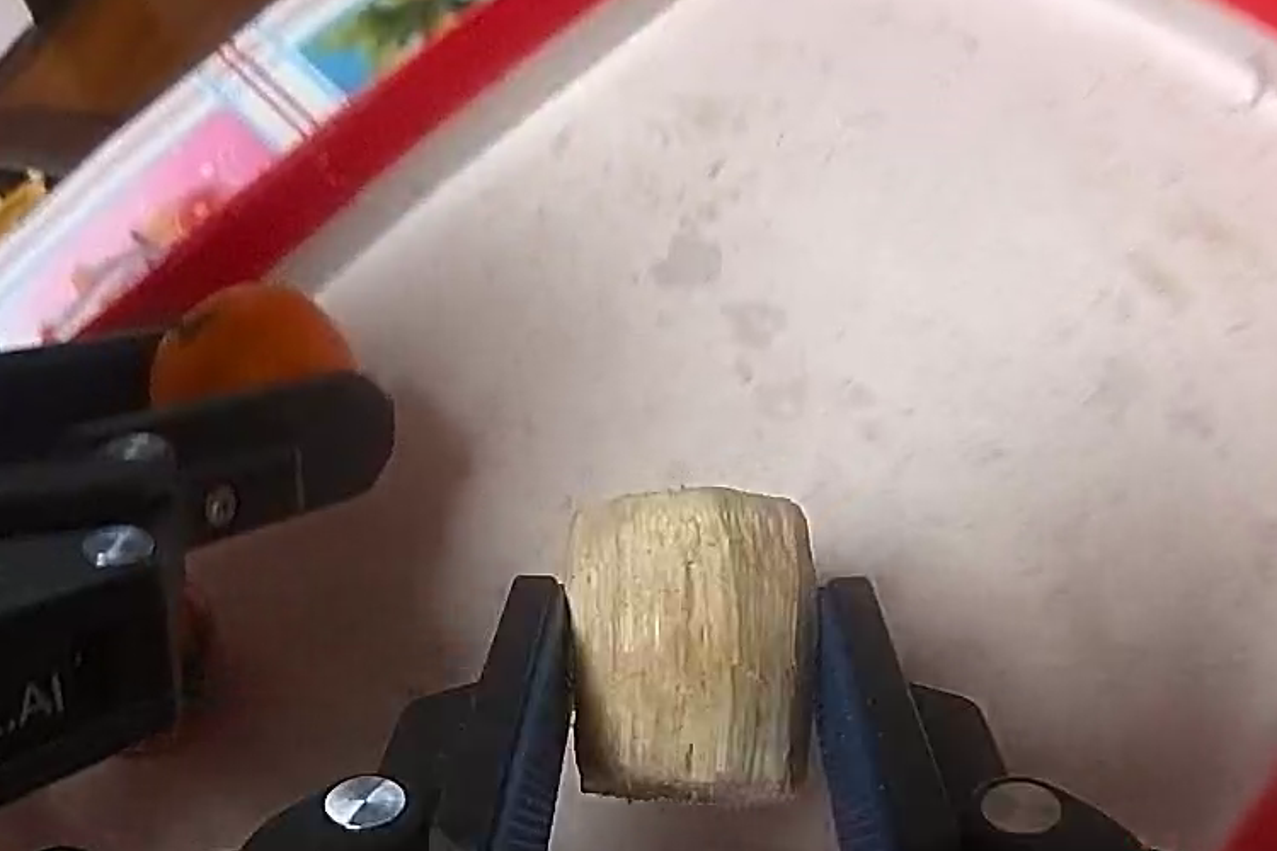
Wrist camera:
### For this image, determine the depth of the beige chunk at (692, 599).
around 10.7 cm

### Looking at this photo, what's the depth of the tray at (910, 177)?
around 19.7 cm

### Does the beige chunk at (692, 599) measure less than 1 cm from side to side? Write 1 for yes and 0 for no.
0

